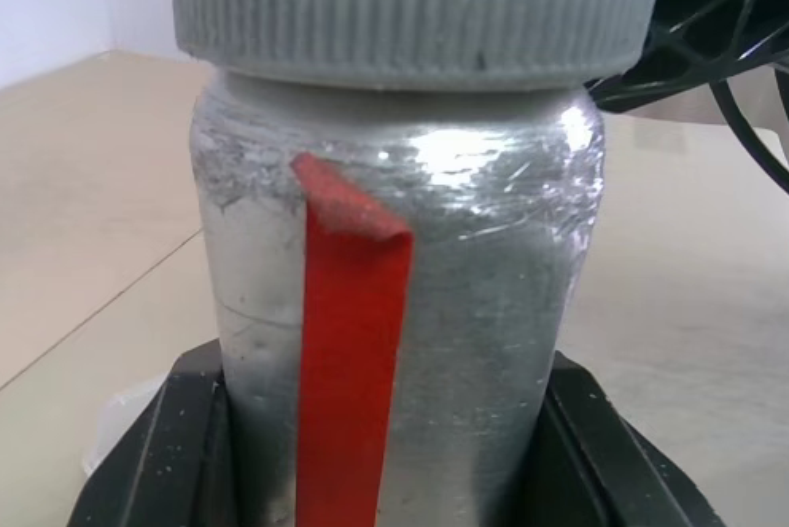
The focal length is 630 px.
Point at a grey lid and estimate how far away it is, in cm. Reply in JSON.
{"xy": [465, 23], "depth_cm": 5.2}
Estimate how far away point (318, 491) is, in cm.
6.8
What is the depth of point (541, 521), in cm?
7.4
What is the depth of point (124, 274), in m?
0.354
